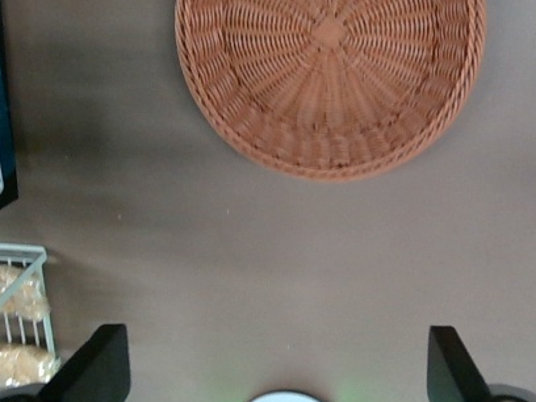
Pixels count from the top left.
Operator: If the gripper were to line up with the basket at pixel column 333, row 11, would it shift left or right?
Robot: right
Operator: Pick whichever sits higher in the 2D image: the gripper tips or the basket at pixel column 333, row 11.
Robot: the basket at pixel column 333, row 11
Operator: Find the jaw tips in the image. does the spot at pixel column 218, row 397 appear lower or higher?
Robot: lower
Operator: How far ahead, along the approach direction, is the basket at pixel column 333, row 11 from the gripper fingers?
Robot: 0.377 m
